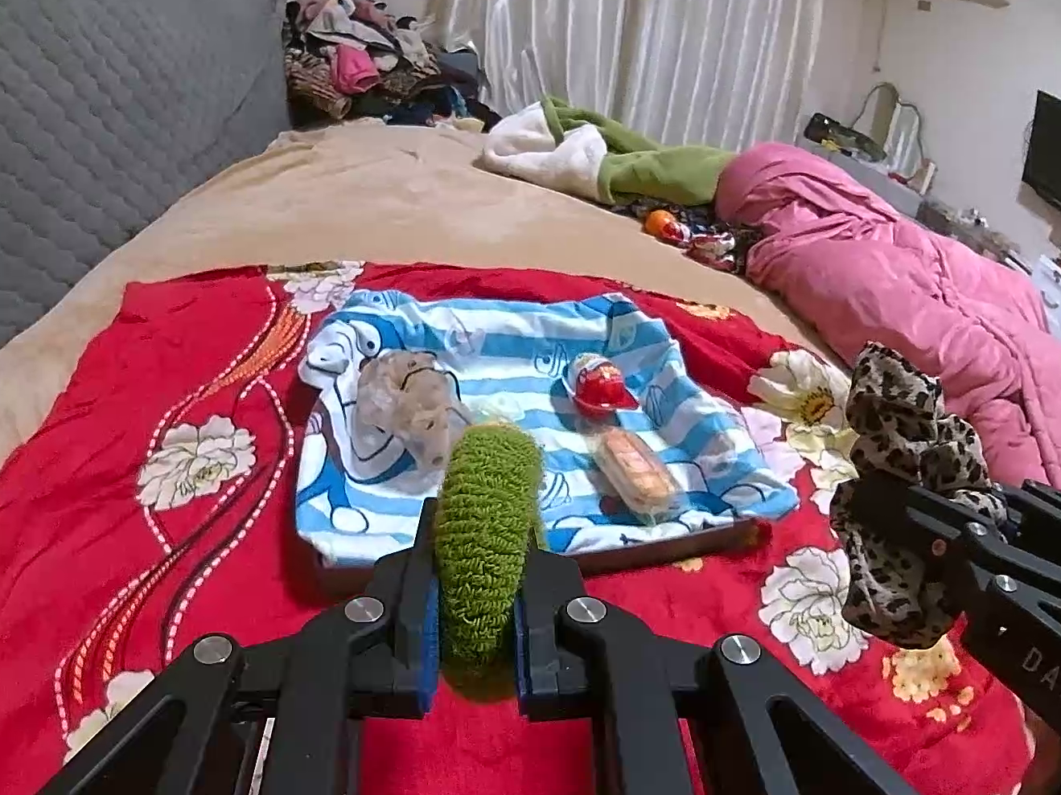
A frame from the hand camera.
Which vertical rule-of-thirds line is the grey quilted headboard located at (115, 82) nearer to: left or right?
Left.
Suppose the image is cut down the middle and the two halves trade places. Would the part of the grey quilted headboard located at (115, 82) then sit in the right-hand half?
Yes.
